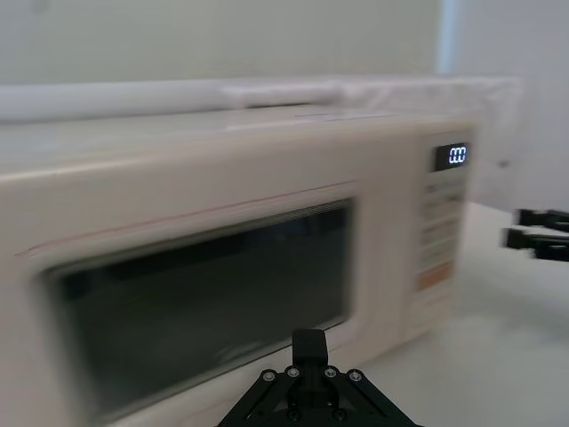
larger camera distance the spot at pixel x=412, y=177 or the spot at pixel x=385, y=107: The spot at pixel x=385, y=107.
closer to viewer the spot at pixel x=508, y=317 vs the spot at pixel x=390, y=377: The spot at pixel x=390, y=377.
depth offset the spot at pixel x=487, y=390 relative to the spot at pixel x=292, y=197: 3.5 in.
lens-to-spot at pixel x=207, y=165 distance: 8.2 in.
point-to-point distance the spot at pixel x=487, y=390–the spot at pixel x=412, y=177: 8.8 in.
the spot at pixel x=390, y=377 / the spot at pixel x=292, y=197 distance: 9.1 in.
